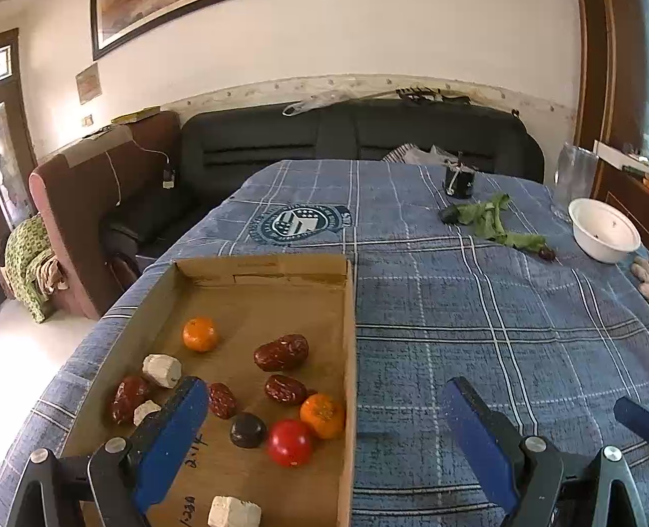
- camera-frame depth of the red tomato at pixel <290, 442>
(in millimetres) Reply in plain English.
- About 166 mm from the camera.
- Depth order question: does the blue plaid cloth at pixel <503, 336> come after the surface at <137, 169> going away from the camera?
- No.
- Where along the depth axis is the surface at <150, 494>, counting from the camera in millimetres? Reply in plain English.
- I'd estimate 55 mm.
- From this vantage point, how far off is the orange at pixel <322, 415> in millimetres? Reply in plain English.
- It's 183 mm away.
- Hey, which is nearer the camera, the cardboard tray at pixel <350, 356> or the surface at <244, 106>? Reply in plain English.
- The cardboard tray at pixel <350, 356> is closest.
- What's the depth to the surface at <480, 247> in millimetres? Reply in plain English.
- I'd say 369 mm.
